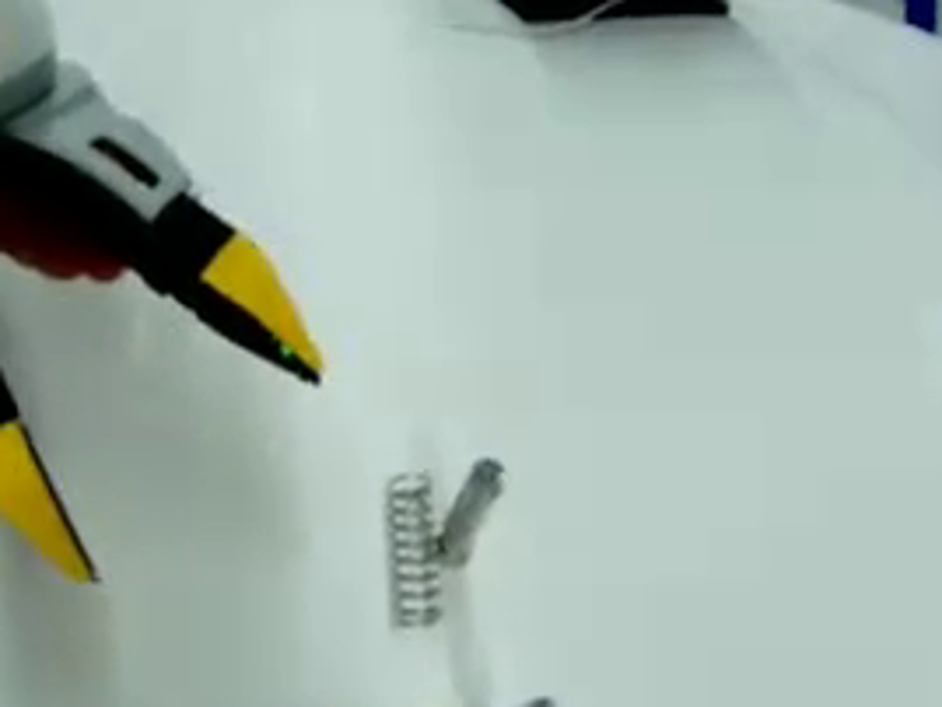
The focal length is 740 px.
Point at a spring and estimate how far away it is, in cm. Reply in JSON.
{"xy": [414, 554], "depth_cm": 25.2}
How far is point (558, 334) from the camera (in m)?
0.316
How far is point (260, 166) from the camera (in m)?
0.354
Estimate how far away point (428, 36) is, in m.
0.442
